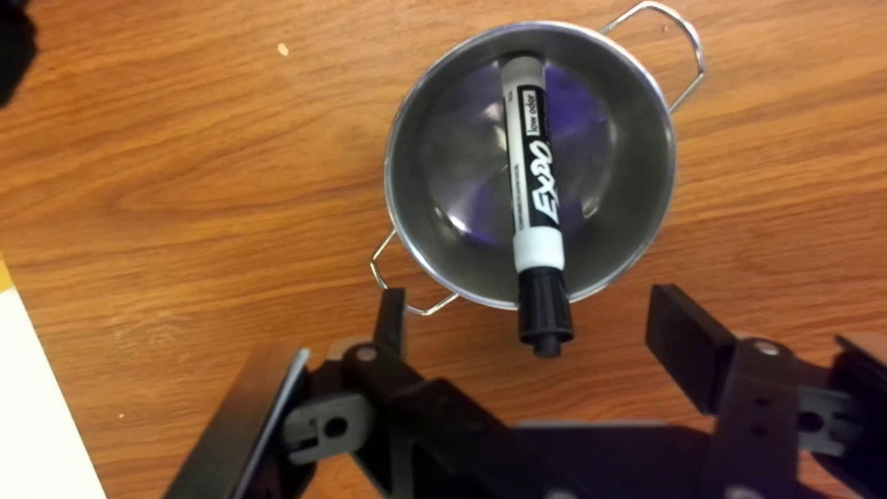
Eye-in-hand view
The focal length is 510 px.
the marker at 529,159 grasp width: 15 millimetres
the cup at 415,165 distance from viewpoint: 222 millimetres
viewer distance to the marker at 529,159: 176 millimetres
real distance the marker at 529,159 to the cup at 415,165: 63 millimetres
